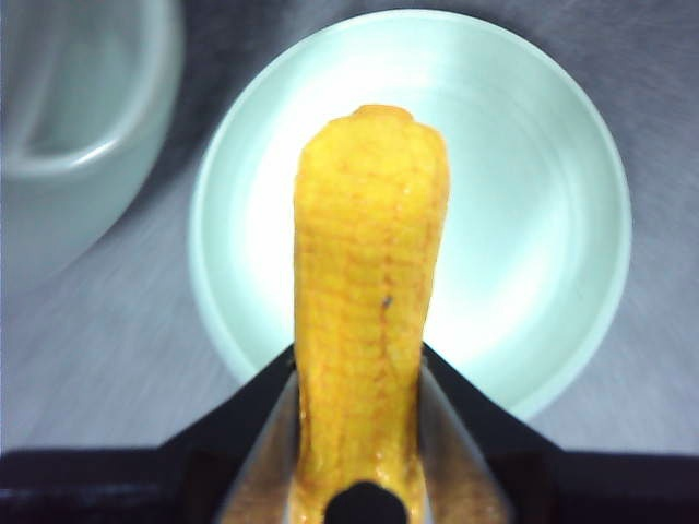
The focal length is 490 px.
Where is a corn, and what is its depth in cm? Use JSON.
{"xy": [372, 180], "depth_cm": 9.7}
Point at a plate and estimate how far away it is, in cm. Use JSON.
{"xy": [532, 264], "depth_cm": 25.2}
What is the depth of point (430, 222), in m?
0.102
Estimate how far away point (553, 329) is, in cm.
25.1
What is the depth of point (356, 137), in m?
0.101
